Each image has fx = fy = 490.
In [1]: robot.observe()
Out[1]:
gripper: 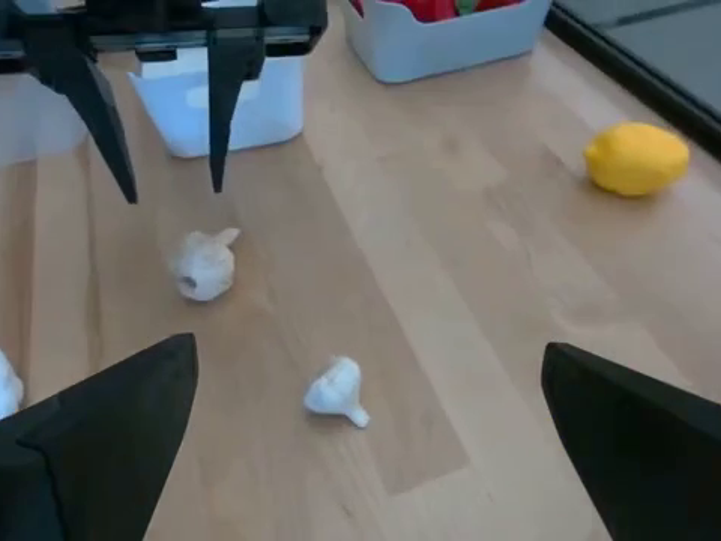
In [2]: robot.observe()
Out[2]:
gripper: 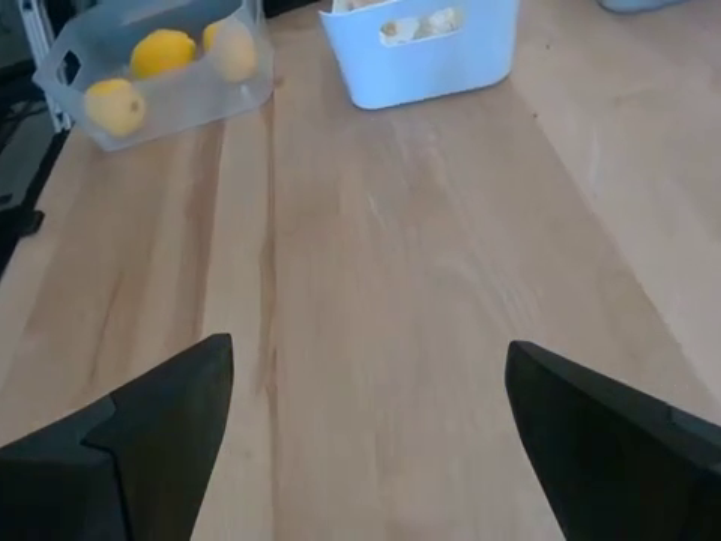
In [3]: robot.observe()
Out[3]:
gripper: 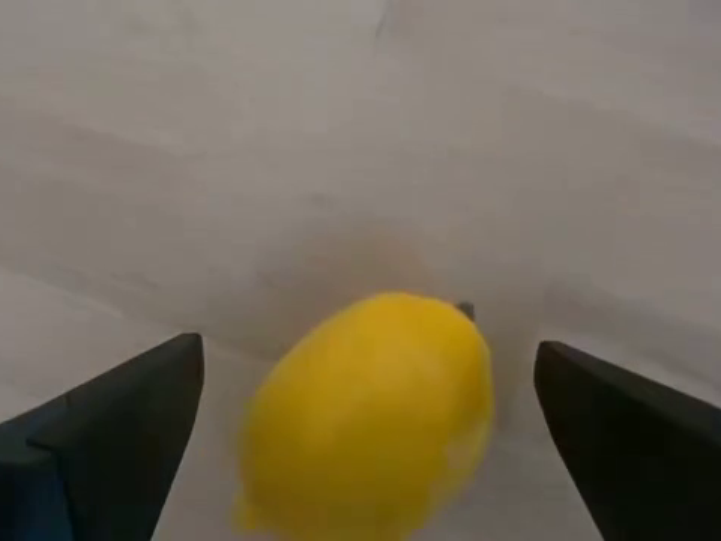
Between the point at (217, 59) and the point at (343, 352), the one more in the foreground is the point at (343, 352).
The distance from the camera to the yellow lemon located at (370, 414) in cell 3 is 9.9 cm.
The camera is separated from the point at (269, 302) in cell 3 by 14.0 cm.
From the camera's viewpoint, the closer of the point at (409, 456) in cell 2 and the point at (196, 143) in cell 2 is the point at (409, 456) in cell 2.
